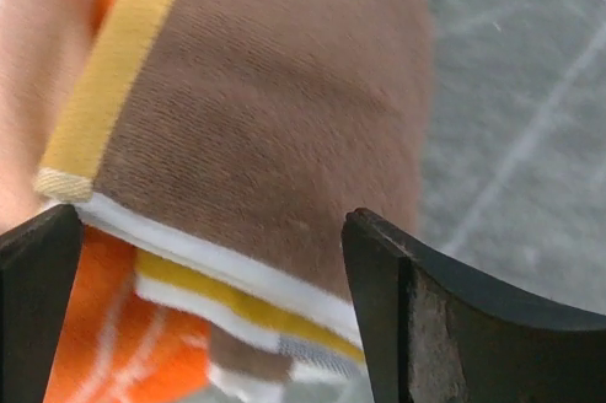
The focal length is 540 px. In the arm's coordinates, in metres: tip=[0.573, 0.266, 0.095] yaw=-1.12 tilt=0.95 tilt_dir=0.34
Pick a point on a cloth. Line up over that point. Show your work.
Cloth: pixel (241, 128)
Going straight down, the gripper lands at: (210, 218)
Error right in the picture ≈ 0.009 m
Error up in the picture ≈ 0.025 m
Picture right, in the arm's axes = (cos(yaw), sin(yaw)) = (cos(-1.12), sin(-1.12)) = (0.436, -0.900)
Picture up, in the arm's axes = (-sin(yaw), cos(yaw)) = (0.900, 0.436)
Move = error right × picture right + error up × picture up = 0.009 × (0.436, -0.900) + 0.025 × (0.900, 0.436) = (0.026, 0.003) m
New position = tip + move = (0.573, 0.266) + (0.026, 0.003) = (0.599, 0.269) m
Distance to move = √(0.026² + 0.003²) = 0.026 m
Lined up before the move (within 0.02 m)? 0.026 ≥ 0.02, so no
